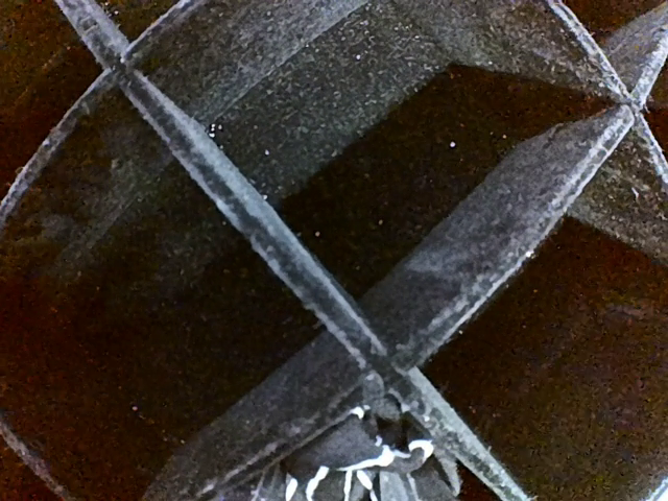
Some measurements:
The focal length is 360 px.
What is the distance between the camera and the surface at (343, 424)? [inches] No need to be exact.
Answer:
About 3 inches.
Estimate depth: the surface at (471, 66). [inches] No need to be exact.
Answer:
About 4 inches.
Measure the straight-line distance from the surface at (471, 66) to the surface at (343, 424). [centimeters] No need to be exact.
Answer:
About 12 centimeters.
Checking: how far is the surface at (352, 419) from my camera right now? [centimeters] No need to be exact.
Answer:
About 7 centimeters.
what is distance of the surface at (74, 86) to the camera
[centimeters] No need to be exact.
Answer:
About 10 centimeters.
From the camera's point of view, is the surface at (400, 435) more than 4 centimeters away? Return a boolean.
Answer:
True
